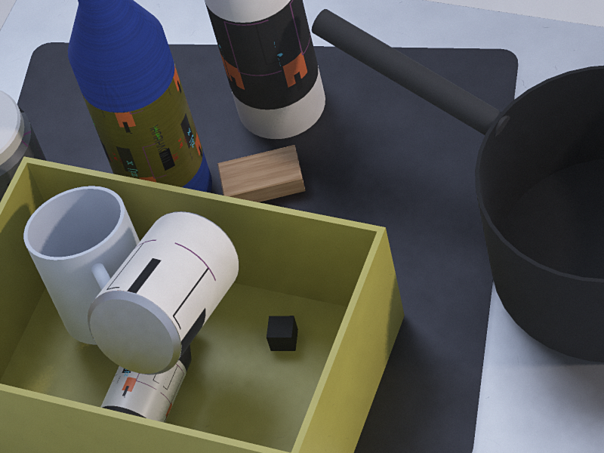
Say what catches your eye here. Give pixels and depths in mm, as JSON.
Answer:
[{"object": "cube", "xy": [281, 333], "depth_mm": 1526}, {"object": "can", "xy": [163, 293], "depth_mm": 1389}]

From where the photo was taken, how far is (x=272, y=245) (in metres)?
1.516

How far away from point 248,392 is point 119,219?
0.170 m

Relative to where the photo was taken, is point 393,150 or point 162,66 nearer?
point 162,66

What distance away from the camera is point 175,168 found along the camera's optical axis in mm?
1583

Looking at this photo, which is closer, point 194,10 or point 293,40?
point 293,40

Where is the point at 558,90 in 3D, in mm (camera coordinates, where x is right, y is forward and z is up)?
(198, 1521, 105)

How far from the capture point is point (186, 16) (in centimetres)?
176.8

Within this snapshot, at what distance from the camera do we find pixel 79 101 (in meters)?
1.727

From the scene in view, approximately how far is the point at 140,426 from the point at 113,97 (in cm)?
26.5

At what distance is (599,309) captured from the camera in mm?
1428

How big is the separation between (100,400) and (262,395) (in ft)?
0.422

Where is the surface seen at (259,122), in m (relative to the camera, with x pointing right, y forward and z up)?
(-0.036, 1.655, 0.087)

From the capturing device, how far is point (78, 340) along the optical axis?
1.532m

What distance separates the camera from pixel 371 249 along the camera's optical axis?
143.9 cm

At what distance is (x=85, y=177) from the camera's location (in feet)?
5.009

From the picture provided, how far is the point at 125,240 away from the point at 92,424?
15.0 cm

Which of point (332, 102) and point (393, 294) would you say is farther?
point (332, 102)
